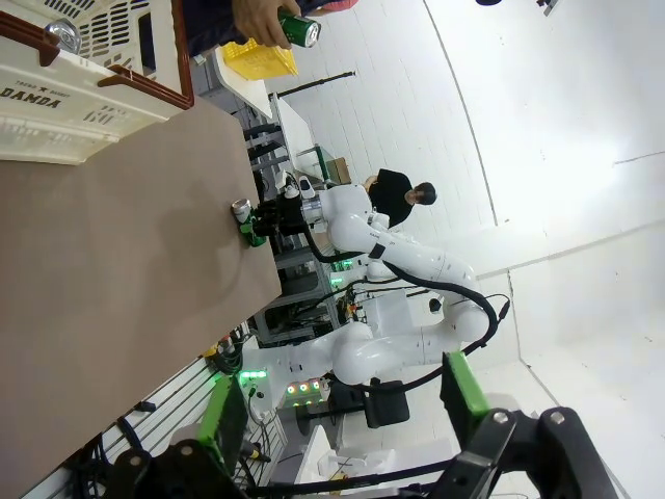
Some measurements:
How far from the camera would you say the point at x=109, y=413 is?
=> approximately 42.4 cm
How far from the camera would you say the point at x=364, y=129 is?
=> approximately 338.1 cm
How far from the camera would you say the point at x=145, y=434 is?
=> approximately 64.2 cm
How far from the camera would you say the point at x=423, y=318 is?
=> approximately 356.0 cm
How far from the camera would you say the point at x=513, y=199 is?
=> approximately 321.4 cm
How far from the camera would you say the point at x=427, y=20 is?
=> approximately 302.3 cm
